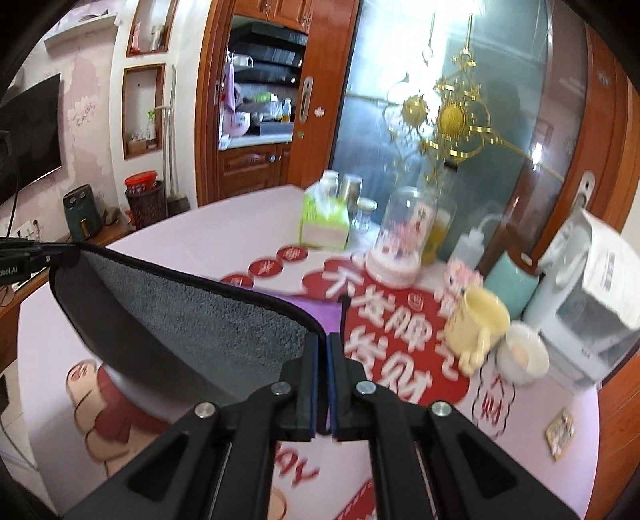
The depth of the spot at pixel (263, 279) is forty-one centimetres.
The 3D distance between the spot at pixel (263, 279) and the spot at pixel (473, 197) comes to forty-nine centimetres.
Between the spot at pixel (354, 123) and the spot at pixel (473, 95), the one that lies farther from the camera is the spot at pixel (354, 123).
